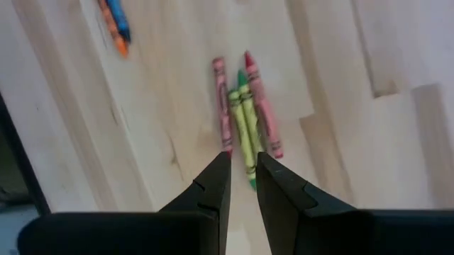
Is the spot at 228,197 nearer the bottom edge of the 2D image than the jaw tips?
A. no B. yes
B
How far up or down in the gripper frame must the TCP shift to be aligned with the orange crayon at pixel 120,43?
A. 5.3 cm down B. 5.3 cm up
B
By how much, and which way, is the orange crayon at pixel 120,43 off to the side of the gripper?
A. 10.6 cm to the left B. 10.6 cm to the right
A
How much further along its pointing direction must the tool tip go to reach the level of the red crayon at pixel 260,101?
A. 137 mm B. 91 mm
B
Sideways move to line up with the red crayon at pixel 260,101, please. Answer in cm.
1.8 cm to the right.
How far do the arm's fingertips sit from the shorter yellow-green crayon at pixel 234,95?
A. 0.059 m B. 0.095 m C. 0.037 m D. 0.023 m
B
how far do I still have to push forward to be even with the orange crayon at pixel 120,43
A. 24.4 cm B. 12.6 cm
B
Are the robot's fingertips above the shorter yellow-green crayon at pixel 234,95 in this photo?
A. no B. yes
A
